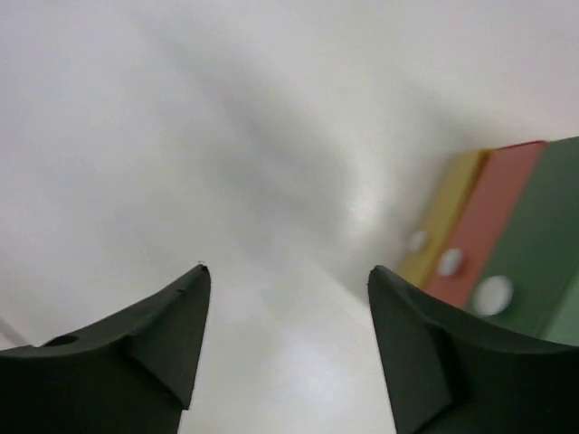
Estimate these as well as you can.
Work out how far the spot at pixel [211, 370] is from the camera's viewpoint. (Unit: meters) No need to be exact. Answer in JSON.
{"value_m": 0.41}

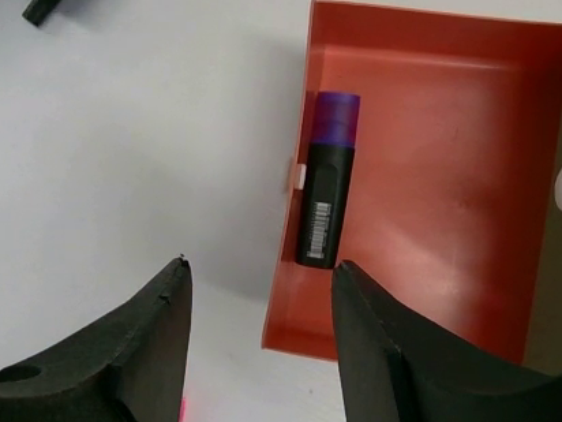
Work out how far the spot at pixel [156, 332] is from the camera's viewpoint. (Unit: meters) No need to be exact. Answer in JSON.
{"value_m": 0.10}

